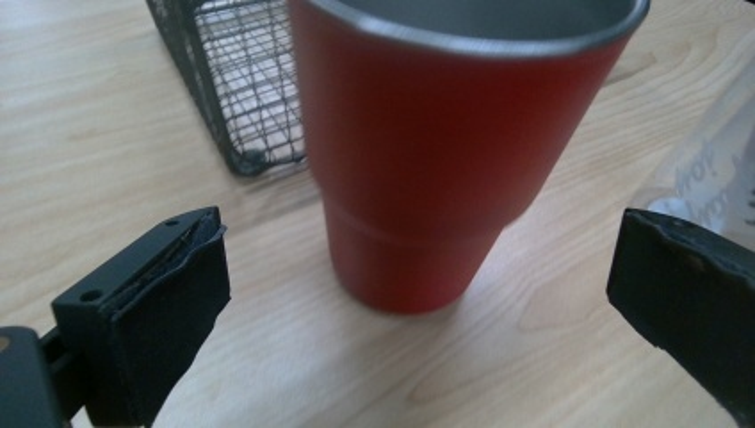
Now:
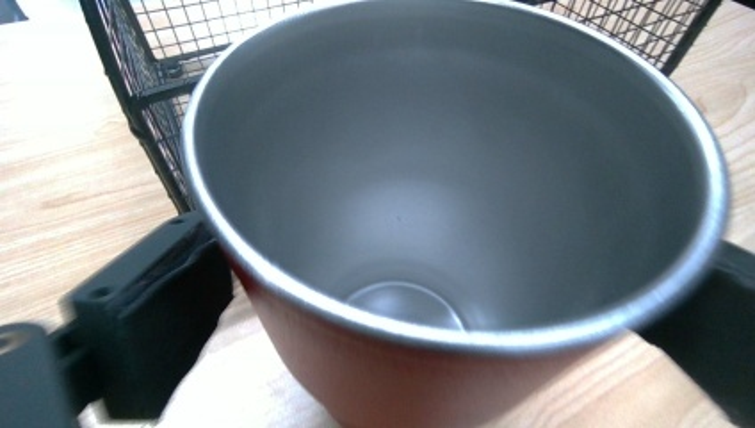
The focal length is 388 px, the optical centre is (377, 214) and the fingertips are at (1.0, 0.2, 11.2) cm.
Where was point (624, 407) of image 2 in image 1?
[589, 274]
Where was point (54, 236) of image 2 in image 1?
[84, 162]
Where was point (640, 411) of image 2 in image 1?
[602, 277]
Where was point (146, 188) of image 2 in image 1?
[165, 123]
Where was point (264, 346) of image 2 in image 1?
[283, 242]
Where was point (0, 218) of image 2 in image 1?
[29, 150]
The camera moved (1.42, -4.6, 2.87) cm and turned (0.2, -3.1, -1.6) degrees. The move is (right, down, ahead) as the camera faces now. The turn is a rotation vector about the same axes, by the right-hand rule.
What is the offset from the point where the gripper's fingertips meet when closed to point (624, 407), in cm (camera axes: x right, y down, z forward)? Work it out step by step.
In image 1: (589, 274)
Lens distortion: small
Corrected for the turn = (589, 274) rotated by (-0.2, 3.1, 1.6) degrees = (615, 284)
Shift in y = 284 - 407 = -123 px
Pixels from centre = 284 - 214 = 70 px
Depth = (focal length * move down - pixels from centre * move ahead) / shift = (388 * (-4.6) - 70 * 2.87) / (-123) = (-1784.8 - 200.9) / (-123) = -1985.7 / (-123) = 16.1 cm
Right of the camera ~ 10.4 cm
Down from the camera ~ 8.1 cm
Offset = (right, down, depth) - fingertips = (10.4, 8.1, 16.1) - (1.0, 0.2, 11.2) = (9.4, 7.9, 4.9) cm
Between the fingers? no
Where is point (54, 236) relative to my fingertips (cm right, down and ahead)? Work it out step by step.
In image 1: (84, 162)
Lens distortion: small
Corrected for the turn = (84, 162) rotated by (-0.2, 3.1, 1.6) degrees = (117, 158)
Shift in y = 158 - 236 = -78 px
Pixels from centre = 158 - 214 = -56 px
Depth = (focal length * move down - pixels from centre * move ahead) / shift = (388 * (-4.6) - (-56) * 2.87) / (-78) = (-1784.8 - (-160.72)) / (-78) = -1624.08 / (-78) = 20.8 cm
Right of the camera ~ -17.6 cm
Down from the camera ~ 1.2 cm
Offset = (right, down, depth) - fingertips = (-17.6, 1.2, 20.8) - (1.0, 0.2, 11.2) = (-18.6, 1.0, 9.6) cm
Between the fingers? no
